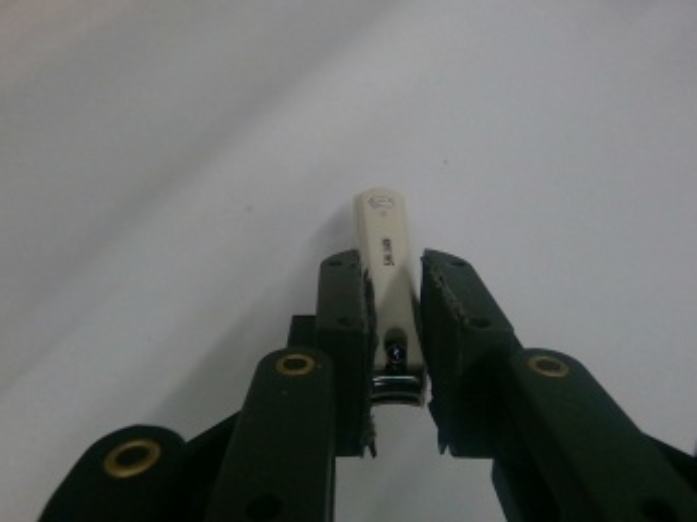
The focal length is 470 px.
The surface at (571, 168) lies at a distance from the cream-handled nail clipper at (384, 255) of about 11.0 cm.
Looking through the camera, the cream-handled nail clipper at (384, 255) is about 11.3 cm away.
The surface at (29, 453) is at a depth of 12.4 cm.
Between the surface at (395, 342) and the surface at (571, 168), the more distant from the lens is the surface at (571, 168).
Seen from the camera, the surface at (260, 77) lies at a depth of 18.6 cm.
The estimated distance from the surface at (475, 175) to the surface at (29, 453) is 16.5 cm.
